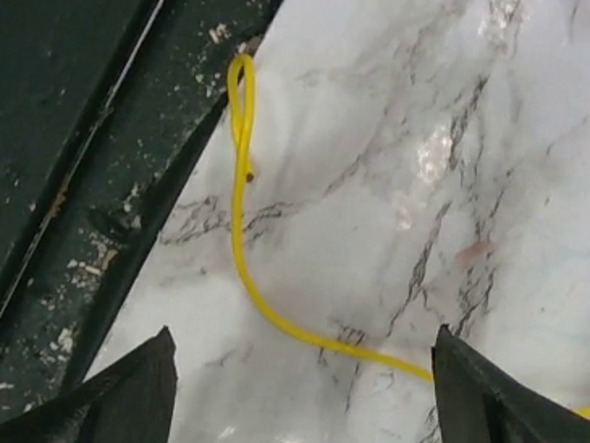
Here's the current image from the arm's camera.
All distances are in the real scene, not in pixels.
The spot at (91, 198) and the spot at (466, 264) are 12.6 cm apart.
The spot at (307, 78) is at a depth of 20.1 cm.
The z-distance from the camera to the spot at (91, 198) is 21.7 cm.
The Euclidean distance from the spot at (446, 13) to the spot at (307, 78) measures 4.8 cm.
